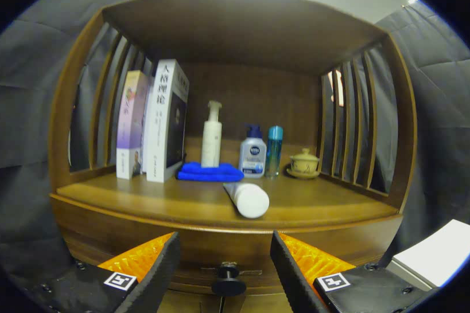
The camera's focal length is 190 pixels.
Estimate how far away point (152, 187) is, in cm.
29.0
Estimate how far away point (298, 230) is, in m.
0.188
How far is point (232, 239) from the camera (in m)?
0.181
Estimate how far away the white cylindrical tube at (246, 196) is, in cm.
21.5
